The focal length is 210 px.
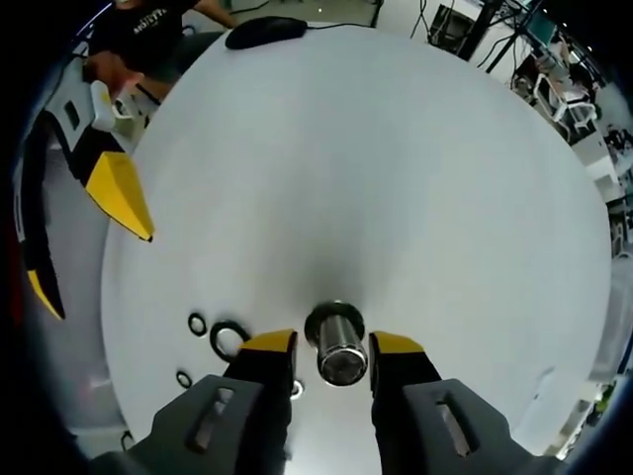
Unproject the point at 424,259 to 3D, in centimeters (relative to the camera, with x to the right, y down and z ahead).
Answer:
(7.0, 1.3, 13.4)

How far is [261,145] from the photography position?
0.14 metres

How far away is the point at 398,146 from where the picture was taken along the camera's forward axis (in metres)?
0.14

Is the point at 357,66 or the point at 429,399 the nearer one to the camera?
the point at 429,399

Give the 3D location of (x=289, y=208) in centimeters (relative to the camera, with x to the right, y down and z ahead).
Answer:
(-2.3, -2.2, 13.9)

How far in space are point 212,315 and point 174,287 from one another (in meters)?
0.04

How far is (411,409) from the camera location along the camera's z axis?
0.04m

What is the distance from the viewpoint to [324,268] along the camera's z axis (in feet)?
0.44

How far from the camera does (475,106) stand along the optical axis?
0.511ft

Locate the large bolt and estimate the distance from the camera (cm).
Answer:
(335, 348), 7.3 cm

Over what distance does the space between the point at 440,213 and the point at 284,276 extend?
0.12 meters

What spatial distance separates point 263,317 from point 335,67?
233 millimetres

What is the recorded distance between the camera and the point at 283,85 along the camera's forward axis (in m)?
0.15

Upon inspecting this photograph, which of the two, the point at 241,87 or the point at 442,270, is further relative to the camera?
the point at 241,87

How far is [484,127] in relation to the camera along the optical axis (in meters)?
0.15

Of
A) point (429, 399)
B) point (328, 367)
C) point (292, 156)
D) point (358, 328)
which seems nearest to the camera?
point (429, 399)

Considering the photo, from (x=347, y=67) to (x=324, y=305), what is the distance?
0.22m

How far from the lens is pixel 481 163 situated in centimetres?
14.5
